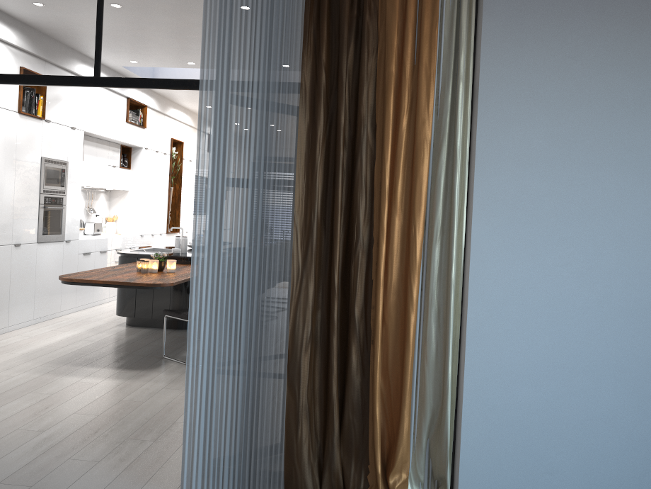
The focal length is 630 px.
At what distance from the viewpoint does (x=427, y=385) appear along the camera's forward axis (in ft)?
9.88

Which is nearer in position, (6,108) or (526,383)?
(526,383)

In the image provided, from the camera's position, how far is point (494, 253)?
304cm

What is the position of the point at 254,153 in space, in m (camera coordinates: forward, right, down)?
(3.12, -0.36, -0.45)

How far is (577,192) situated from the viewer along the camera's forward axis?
2.99 metres

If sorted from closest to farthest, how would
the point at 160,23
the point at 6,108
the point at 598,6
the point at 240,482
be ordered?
the point at 598,6, the point at 240,482, the point at 160,23, the point at 6,108

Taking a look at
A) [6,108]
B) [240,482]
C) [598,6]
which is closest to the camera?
[598,6]

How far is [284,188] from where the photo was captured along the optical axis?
310 centimetres

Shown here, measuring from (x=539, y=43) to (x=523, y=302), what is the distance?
4.09 feet

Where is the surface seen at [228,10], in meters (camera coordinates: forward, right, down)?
(3.09, -0.49, -1.16)

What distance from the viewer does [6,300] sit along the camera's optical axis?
6827mm

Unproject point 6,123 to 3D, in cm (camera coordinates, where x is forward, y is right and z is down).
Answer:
(660, -337, -127)

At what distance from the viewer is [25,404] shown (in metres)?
4.53

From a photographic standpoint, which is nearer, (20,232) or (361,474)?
(361,474)

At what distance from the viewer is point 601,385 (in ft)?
9.90

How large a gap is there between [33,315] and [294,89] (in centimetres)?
562

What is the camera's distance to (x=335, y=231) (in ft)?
9.66

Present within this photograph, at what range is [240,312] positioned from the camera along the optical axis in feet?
10.3

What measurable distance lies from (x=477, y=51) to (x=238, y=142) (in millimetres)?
1291

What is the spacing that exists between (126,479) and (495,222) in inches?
92.3

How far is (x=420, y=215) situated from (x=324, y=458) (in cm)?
122

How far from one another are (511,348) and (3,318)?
576 centimetres

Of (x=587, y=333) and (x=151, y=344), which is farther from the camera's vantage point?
(x=151, y=344)
